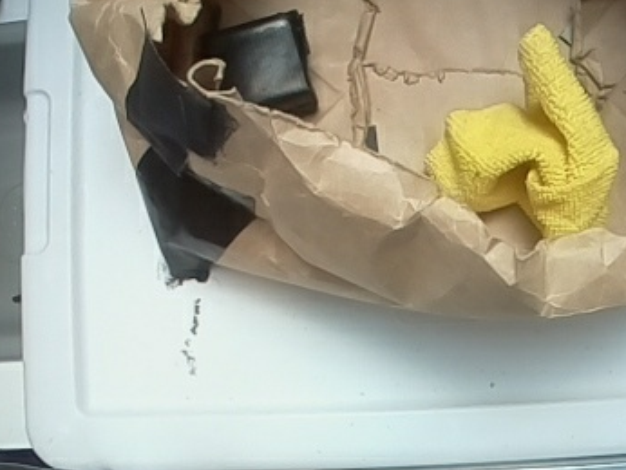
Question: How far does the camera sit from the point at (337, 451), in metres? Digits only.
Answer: 0.274

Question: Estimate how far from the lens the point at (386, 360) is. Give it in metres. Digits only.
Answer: 0.279

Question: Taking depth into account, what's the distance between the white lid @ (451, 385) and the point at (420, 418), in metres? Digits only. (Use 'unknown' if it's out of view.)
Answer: 0.021

